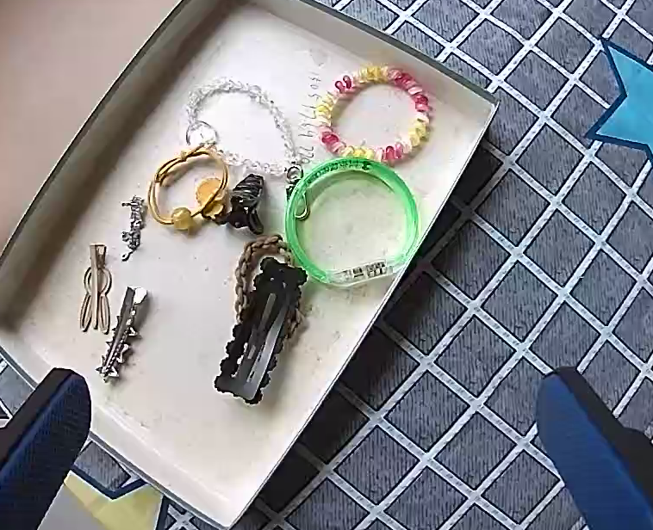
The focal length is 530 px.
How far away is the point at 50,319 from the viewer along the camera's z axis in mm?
314

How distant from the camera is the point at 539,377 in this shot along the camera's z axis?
0.975 ft

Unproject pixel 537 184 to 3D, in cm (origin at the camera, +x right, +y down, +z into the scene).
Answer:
(13.4, -4.9, 31.5)

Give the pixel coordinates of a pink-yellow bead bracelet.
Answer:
[384,113]

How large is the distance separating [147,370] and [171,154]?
0.449 ft

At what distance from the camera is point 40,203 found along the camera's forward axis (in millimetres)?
295

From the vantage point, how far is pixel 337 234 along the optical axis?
12.29 inches

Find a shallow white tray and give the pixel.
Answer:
(463, 161)

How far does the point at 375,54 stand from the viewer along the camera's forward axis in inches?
12.49

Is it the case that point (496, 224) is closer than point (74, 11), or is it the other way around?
point (496, 224)

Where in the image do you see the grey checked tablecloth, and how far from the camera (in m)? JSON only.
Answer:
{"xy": [583, 281], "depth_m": 0.304}

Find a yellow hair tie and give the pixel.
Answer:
(188,188)

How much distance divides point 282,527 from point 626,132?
342 mm

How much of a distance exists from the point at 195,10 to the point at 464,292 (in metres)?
0.255

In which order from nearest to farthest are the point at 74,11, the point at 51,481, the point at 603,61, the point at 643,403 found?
the point at 51,481 < the point at 643,403 < the point at 603,61 < the point at 74,11

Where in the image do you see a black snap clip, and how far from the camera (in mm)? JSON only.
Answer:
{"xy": [260, 330], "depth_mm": 295}

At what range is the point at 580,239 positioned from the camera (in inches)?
12.15

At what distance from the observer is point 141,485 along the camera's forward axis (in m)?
0.297

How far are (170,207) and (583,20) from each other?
1.067 ft

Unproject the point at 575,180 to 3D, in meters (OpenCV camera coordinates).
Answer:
(0.162, -0.053, 0.314)

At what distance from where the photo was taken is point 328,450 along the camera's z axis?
0.979 feet

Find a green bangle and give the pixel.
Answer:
(351, 221)

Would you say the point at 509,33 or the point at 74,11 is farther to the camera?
the point at 74,11
